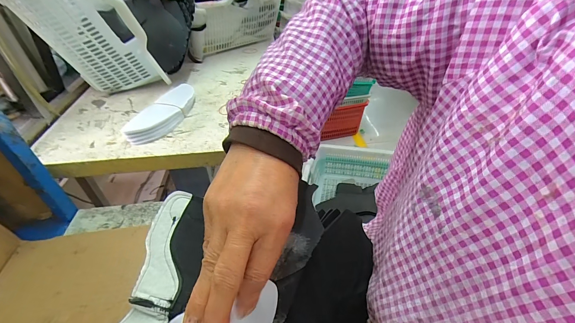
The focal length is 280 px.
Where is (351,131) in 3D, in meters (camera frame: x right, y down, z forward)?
(0.423, -0.196, 1.854)

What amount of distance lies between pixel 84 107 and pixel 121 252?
438 mm

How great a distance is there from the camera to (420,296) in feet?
0.737

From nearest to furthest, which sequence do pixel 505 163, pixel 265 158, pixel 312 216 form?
pixel 505 163 → pixel 265 158 → pixel 312 216

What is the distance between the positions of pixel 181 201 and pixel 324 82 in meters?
0.248

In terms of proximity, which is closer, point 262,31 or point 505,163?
point 505,163

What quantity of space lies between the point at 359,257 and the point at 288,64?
0.951ft

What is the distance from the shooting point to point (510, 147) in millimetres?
168

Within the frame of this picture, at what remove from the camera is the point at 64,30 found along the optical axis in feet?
1.900

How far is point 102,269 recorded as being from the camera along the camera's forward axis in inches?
17.01

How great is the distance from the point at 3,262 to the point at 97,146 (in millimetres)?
238

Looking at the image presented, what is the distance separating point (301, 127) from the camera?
0.226 meters

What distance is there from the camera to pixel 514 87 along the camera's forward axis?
17.9 cm

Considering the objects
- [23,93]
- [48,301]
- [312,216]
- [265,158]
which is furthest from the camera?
[23,93]

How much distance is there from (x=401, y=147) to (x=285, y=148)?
10.16 inches

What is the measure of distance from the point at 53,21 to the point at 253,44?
2.049ft

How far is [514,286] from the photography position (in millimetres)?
161

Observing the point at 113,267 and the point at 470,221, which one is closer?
the point at 470,221

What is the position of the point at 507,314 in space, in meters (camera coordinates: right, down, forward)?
(0.129, 0.089, 0.163)

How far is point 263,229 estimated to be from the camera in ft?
0.631

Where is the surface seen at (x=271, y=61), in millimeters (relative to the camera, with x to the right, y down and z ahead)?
(-15, -93, 259)

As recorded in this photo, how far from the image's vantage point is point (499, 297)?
0.169 meters

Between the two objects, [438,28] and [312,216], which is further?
[312,216]
